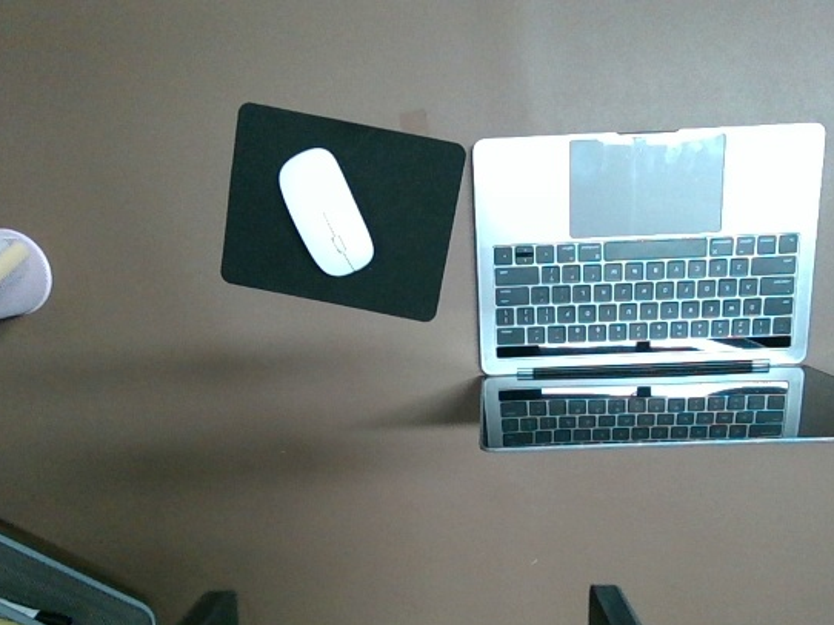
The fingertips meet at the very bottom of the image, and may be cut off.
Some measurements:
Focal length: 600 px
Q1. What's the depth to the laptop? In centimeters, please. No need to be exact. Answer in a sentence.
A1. The laptop has a depth from the camera of 54 cm.

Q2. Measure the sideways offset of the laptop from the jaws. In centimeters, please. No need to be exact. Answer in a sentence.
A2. Compared with the fingertips, the laptop sits off to the side by 18 cm to the right.

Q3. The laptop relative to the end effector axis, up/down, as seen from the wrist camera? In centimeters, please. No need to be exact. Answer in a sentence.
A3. The gripper's vertical error to the laptop, expressed in its own frame, is 13 cm up.

